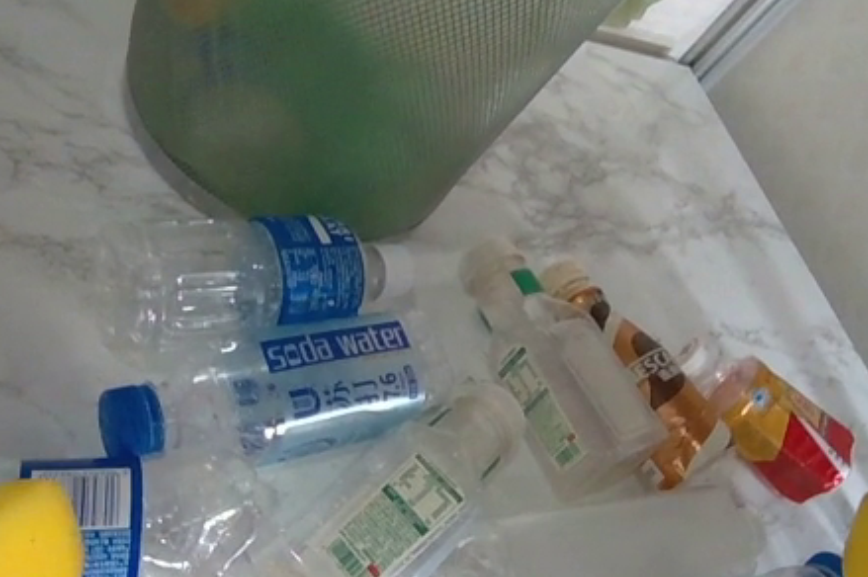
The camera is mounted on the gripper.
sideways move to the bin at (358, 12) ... Left: 1.8 in.
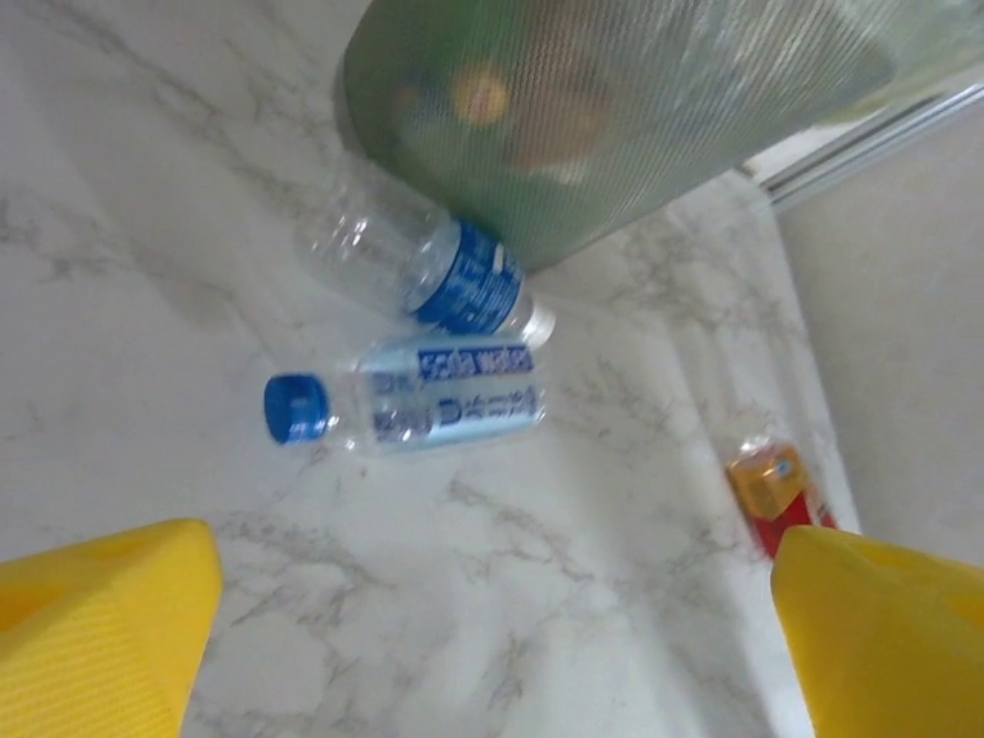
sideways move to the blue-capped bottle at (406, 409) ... Left: 1.7 in.
